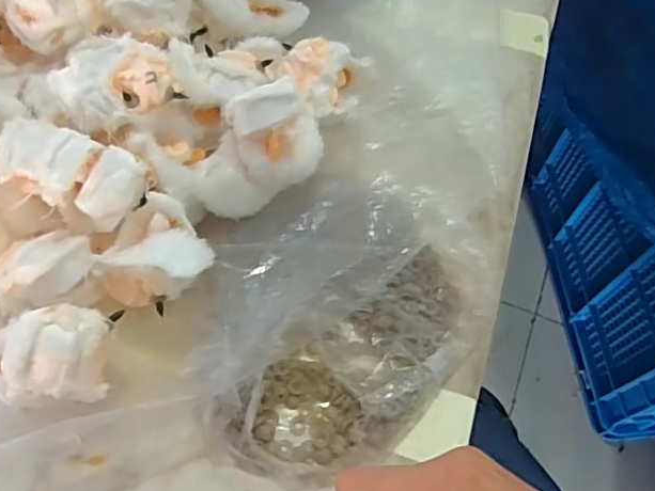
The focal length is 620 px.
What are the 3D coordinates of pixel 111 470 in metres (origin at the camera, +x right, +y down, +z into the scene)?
(-0.110, 0.115, 0.324)

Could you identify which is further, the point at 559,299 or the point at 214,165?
the point at 559,299

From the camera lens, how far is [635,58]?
841mm

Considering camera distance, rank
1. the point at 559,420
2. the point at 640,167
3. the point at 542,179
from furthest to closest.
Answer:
the point at 542,179, the point at 559,420, the point at 640,167

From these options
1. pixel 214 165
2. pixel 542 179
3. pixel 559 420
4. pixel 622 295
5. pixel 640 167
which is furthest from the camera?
pixel 542 179

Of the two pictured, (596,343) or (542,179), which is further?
(542,179)

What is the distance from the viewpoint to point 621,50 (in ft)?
2.890

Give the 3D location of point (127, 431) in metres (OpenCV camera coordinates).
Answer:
(-0.105, 0.098, 0.331)

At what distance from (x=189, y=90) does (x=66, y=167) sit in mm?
87

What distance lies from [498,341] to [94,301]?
2.988 ft

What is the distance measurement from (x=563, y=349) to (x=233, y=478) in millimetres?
910

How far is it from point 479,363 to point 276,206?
151 millimetres

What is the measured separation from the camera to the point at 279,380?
0.342 meters

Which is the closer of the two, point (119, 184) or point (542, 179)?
point (119, 184)

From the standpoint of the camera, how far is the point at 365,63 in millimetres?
387

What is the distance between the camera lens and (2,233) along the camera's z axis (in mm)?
342

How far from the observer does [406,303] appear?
1.183 feet

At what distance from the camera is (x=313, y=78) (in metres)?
0.365

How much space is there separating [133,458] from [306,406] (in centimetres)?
9.2

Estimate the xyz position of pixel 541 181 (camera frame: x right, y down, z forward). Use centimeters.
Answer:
(43.0, -12.8, 121.1)

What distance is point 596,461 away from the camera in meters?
1.009

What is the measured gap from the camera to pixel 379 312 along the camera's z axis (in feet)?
1.158

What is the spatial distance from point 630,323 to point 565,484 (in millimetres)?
300
